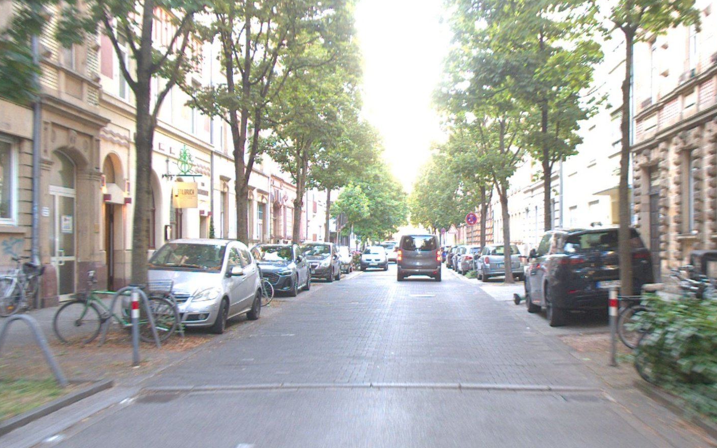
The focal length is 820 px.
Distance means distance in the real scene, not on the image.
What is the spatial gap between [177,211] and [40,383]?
1967cm

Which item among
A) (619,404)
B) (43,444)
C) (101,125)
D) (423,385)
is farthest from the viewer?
(101,125)

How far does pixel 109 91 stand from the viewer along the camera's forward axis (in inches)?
866

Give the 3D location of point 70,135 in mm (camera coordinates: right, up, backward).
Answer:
(-6585, 1920, -19258)

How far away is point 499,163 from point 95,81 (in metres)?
14.6

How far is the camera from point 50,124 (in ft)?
59.4

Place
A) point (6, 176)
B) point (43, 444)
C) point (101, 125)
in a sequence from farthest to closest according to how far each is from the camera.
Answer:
1. point (101, 125)
2. point (6, 176)
3. point (43, 444)

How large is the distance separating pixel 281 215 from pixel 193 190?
21.6 metres

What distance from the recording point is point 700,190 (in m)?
18.9

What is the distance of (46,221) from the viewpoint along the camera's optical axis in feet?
58.8

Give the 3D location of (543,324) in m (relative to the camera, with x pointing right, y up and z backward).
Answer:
(3.64, -1.89, -15.85)

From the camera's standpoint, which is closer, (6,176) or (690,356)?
(690,356)

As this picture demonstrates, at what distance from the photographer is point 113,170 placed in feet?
75.9

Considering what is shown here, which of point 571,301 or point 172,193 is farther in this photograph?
point 172,193

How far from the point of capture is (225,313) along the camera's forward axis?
14.6m

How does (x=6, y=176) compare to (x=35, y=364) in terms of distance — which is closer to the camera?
(x=35, y=364)

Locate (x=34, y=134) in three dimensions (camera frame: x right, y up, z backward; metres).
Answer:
(-6.77, 1.78, -17.66)

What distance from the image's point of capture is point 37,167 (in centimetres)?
1769

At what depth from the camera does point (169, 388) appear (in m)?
9.53

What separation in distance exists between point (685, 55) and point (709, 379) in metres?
14.6

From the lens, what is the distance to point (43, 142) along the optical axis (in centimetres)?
1782

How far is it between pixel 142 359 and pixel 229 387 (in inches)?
82.4

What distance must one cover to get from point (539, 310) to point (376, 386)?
9.56 metres
